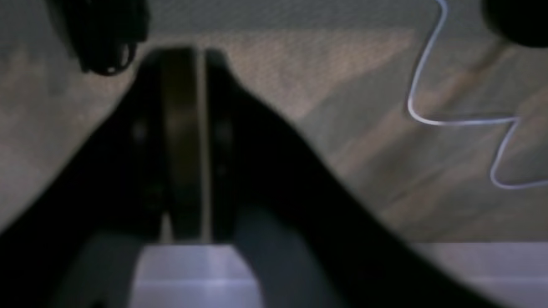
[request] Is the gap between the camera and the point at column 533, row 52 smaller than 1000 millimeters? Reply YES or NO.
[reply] YES
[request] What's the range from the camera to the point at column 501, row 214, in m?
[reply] About 1.106 meters.
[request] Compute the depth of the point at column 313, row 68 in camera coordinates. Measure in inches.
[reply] That's 28.7 inches.
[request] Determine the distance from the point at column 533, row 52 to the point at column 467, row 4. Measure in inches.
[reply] Somewhere around 6.3 inches.
